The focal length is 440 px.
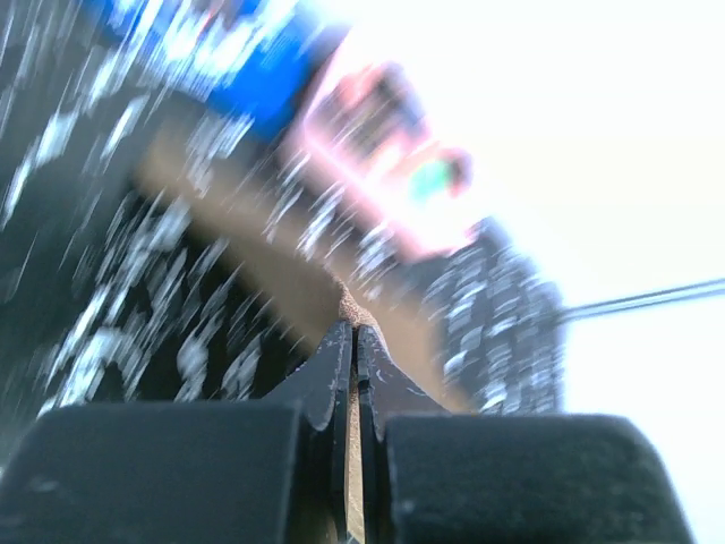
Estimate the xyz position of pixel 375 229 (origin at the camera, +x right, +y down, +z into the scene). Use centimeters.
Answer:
(1.7, -7.1, 67.8)

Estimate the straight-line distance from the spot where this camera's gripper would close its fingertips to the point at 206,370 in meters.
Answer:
0.345

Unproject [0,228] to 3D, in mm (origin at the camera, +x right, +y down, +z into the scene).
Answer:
(-299, -39, 359)

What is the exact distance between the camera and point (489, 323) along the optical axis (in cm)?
83.6

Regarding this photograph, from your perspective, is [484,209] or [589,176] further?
[484,209]

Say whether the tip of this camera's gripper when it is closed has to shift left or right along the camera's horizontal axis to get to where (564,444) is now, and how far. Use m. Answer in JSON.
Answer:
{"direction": "right", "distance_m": 0.017}

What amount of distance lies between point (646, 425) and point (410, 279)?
58.5 centimetres

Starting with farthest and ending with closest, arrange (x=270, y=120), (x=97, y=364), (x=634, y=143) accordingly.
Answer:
(x=634, y=143), (x=270, y=120), (x=97, y=364)

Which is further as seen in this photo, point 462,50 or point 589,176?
point 589,176

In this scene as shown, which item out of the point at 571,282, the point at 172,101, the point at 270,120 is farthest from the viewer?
the point at 571,282

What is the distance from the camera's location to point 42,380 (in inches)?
13.90

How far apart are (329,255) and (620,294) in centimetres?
77.9

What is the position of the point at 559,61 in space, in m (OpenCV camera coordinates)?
(0.276, -0.304, 0.620)

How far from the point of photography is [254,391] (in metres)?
0.477

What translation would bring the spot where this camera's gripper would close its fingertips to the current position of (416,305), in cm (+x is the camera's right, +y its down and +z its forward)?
(8.4, 2.7, 55.1)

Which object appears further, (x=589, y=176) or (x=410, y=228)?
(x=589, y=176)

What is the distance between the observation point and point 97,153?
427 millimetres

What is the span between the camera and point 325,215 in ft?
2.014

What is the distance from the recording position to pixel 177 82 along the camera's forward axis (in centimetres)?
50.5

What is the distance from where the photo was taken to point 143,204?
0.444m

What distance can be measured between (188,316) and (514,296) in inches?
27.28

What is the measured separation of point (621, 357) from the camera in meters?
0.969

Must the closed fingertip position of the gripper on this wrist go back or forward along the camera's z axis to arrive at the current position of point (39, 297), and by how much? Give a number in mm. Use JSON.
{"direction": "forward", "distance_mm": 216}

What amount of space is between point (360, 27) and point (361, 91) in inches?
3.88

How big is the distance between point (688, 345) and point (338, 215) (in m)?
0.775

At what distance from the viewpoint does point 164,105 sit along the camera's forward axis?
1.600 ft

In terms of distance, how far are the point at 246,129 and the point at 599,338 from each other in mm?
908
